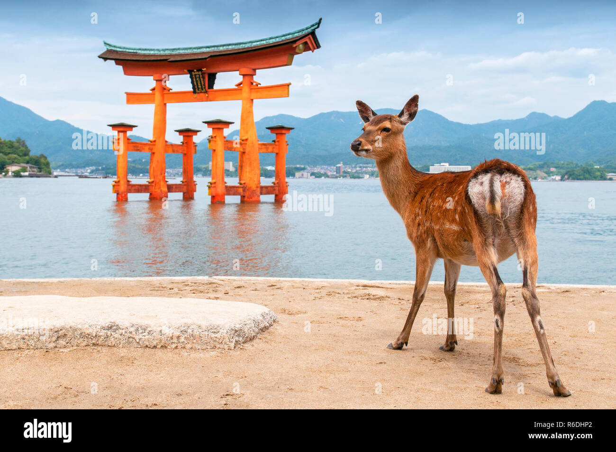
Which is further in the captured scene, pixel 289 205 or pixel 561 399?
pixel 289 205

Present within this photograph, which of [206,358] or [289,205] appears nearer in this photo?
[206,358]

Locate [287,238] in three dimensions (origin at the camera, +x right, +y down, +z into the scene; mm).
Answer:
(-787, 500, 20203)

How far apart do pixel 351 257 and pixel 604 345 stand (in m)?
11.6

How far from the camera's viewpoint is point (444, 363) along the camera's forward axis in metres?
4.81

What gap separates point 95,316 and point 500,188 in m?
3.81

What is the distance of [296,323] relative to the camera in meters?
6.07

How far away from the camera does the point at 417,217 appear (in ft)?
16.8

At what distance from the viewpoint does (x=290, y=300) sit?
24.4 ft

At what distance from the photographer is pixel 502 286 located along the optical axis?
13.3ft

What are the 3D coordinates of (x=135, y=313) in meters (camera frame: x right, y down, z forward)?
(-1.68, 0.85, 5.03)

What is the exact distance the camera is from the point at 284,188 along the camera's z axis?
35.7m

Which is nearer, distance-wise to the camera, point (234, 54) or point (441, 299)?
point (441, 299)

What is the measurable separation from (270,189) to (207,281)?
1008 inches

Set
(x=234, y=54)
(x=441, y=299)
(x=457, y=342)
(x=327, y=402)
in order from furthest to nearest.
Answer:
(x=234, y=54) > (x=441, y=299) > (x=457, y=342) > (x=327, y=402)

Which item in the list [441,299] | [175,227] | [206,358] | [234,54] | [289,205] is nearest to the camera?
[206,358]

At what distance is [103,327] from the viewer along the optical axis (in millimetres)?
4789

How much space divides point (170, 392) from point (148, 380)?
0.34m

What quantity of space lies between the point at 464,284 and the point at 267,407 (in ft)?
19.0

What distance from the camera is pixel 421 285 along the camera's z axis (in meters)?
5.01

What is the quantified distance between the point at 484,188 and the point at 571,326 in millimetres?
2930

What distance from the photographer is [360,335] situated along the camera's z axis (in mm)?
5711

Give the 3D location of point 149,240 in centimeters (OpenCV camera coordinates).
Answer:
(-572, 51, 1861)
